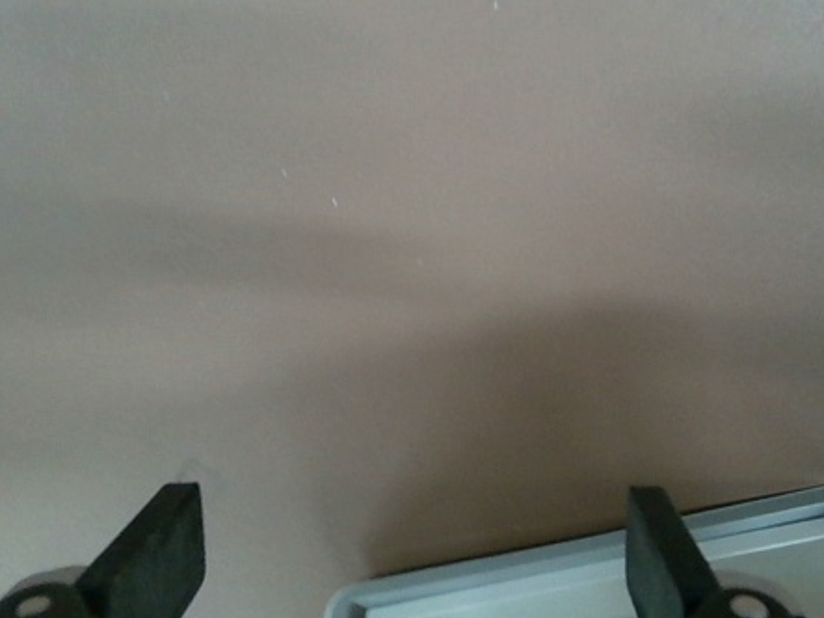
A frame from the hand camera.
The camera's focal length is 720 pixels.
The gap between the jaw tips and the drawer at (605, 592) is about 25 cm.
